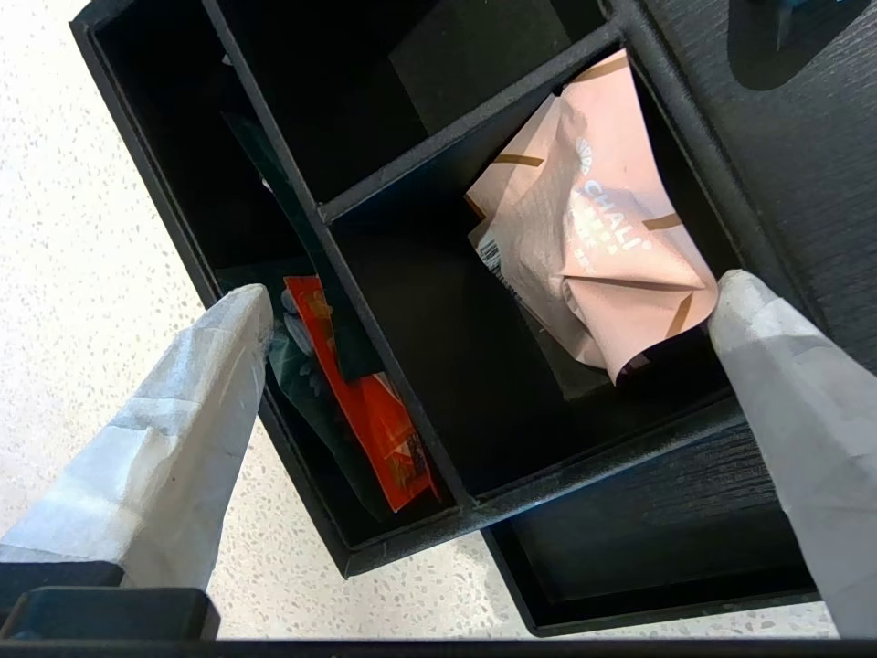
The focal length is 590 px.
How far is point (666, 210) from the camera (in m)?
0.120
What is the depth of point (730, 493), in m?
0.186
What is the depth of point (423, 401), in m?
0.144
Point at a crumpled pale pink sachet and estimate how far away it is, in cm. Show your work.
Position in the image: (602, 247)
Edges: (535, 130), (681, 332)
Size in pixels = √((681 - 535)² + (332 - 130)²) = 249 px
True size ≈ 5.7 cm
Depth = focal length · true size / size in pixels = 590 · 5.7 / 249 = 13.5 cm
